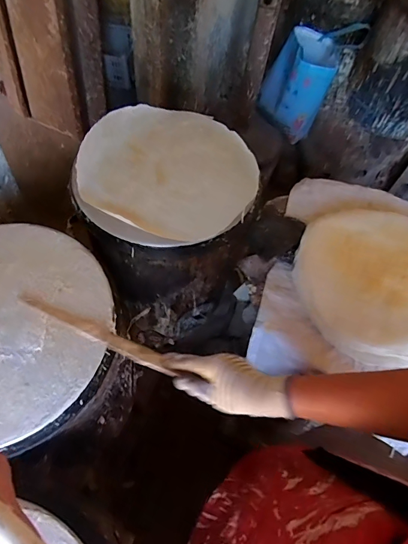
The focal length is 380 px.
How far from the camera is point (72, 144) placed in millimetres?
2003

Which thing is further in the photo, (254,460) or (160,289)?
(160,289)

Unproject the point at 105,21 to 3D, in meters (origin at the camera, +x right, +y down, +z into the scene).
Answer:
(-0.462, -1.157, 1.688)

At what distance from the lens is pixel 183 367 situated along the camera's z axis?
548mm

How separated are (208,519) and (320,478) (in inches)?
12.22

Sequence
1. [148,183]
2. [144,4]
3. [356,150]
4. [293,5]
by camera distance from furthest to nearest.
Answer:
1. [356,150]
2. [293,5]
3. [144,4]
4. [148,183]

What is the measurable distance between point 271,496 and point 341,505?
17.7 cm

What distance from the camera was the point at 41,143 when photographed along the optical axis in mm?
1939

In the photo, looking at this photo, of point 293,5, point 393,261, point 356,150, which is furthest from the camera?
point 356,150

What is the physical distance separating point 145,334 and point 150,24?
1.135 meters

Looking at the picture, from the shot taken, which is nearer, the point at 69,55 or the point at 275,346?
the point at 275,346

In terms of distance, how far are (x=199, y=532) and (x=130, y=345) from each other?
0.426 metres

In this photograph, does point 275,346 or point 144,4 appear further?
point 144,4

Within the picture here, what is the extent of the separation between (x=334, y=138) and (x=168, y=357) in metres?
1.530

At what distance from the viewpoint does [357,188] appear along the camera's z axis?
3.758 feet

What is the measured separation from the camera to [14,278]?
0.616 m

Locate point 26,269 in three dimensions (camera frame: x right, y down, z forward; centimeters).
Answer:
(-31.0, -0.4, 62.7)

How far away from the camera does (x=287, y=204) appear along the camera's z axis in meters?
1.062

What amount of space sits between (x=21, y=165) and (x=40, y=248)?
4.837 feet

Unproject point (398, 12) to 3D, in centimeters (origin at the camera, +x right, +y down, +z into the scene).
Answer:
(66.2, -89.9, 137.5)

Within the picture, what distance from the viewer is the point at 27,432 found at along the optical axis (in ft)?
1.665

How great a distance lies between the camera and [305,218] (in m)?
1.048

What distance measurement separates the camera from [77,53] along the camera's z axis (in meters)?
1.539
